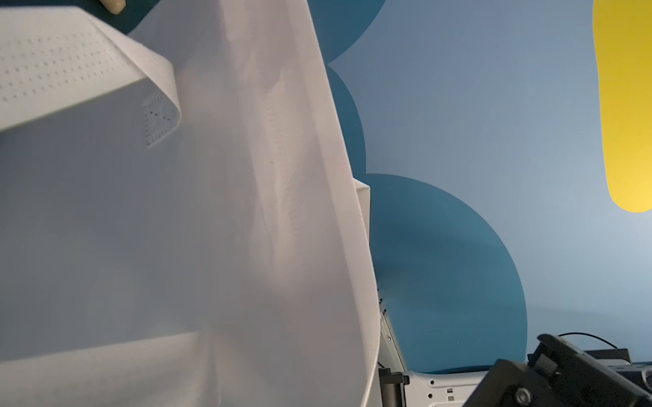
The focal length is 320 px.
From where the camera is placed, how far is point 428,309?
2.316 feet

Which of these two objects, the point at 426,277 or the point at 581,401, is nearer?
the point at 581,401

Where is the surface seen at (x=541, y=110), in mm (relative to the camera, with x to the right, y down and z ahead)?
(357, -142, 519)

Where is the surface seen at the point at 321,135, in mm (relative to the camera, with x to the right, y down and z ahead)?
(-1, -23, 127)

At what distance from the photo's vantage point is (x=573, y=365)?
0.428ft

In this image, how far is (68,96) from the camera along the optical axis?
11.7 cm

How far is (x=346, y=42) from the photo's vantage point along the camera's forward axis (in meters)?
0.624

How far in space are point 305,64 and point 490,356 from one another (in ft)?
2.517

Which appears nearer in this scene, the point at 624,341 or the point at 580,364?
the point at 580,364

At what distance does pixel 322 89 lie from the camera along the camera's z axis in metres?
0.130

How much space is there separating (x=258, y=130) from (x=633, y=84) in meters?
0.607

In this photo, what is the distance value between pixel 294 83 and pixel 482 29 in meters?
0.521

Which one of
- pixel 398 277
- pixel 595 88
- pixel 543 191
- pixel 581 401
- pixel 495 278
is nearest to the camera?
pixel 581 401

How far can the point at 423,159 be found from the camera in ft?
2.031

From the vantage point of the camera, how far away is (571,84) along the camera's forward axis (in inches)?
19.49

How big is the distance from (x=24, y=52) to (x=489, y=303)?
73.4 centimetres

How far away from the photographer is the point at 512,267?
601 mm

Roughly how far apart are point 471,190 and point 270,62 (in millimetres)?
551

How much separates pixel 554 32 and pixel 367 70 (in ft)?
0.980

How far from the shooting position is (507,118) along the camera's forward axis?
0.542 m

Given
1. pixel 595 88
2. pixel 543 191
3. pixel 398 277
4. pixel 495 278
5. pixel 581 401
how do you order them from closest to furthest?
pixel 581 401 → pixel 595 88 → pixel 543 191 → pixel 495 278 → pixel 398 277

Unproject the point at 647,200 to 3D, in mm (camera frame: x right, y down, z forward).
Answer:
(535, -7, 484)
